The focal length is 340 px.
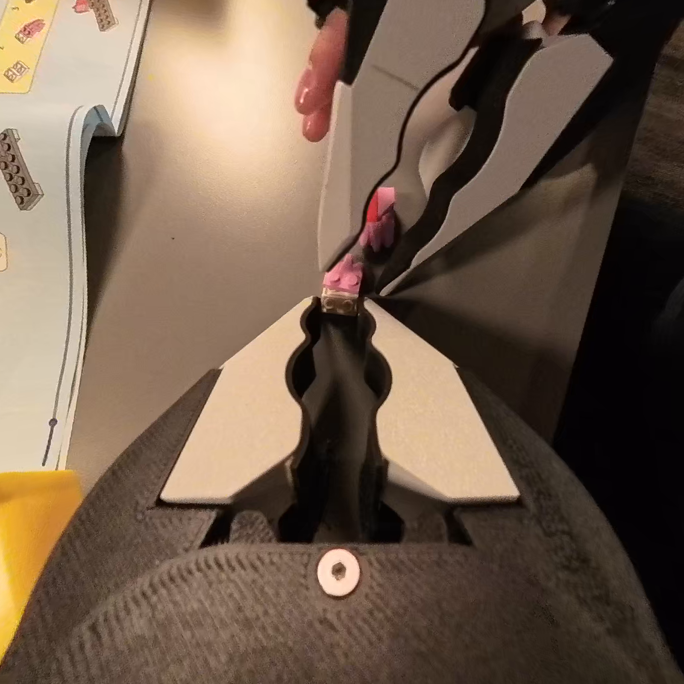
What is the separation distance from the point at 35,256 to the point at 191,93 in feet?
0.383

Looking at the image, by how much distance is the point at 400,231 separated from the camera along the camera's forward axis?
0.165 meters

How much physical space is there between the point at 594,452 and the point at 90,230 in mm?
313

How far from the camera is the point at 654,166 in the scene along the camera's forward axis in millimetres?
1013

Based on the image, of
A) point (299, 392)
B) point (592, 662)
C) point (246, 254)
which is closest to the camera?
point (592, 662)

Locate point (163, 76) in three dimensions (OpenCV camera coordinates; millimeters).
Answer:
(-98, -147, 188)

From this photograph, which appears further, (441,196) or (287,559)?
(441,196)

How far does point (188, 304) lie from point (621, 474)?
0.266m

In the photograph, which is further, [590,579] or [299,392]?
[299,392]

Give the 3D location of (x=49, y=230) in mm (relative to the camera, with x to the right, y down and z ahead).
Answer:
(-125, -48, 147)

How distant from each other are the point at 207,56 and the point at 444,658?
26.6cm

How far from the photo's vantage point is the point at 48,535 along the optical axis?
92mm

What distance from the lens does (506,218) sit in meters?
0.167

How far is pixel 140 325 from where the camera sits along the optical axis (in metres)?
0.151

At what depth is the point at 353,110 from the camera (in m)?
0.098

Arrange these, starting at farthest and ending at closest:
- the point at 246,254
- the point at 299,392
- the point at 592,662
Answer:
the point at 246,254 > the point at 299,392 > the point at 592,662

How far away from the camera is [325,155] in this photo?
0.578ft

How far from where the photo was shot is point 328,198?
120mm

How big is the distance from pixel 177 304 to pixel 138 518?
0.111 meters

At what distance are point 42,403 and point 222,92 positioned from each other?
177mm

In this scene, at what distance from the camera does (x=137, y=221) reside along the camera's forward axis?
0.164m

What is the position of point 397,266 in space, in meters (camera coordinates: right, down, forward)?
(0.023, -0.031, 0.140)

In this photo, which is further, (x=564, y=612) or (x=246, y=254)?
(x=246, y=254)
